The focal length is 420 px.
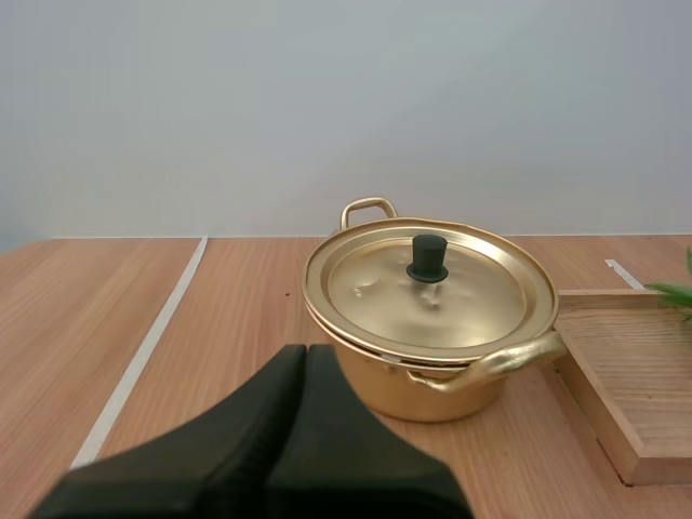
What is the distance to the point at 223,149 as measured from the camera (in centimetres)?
44.2

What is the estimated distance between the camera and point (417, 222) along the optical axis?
35.9 cm

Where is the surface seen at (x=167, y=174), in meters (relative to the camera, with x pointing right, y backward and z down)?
(-0.202, -0.453, -0.091)

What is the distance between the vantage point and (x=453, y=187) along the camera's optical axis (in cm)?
47.1

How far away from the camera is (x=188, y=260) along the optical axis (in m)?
0.448

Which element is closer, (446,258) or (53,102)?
(446,258)

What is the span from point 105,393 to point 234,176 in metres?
0.251

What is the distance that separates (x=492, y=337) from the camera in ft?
0.782

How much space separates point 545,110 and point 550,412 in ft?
0.998

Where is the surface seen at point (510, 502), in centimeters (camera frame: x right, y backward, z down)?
(8.6, -22.8, 13.4)

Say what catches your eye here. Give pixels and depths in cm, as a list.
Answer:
- pot [421, 395]: 24.7 cm

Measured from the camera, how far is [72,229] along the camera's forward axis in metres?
0.483

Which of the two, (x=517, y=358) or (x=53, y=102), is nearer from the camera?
(x=517, y=358)

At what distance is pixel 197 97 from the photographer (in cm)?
41.4

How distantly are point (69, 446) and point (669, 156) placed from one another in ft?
1.985

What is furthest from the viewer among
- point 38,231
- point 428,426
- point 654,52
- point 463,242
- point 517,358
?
point 38,231

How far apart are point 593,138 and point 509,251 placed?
0.224 metres

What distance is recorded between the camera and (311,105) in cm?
42.2
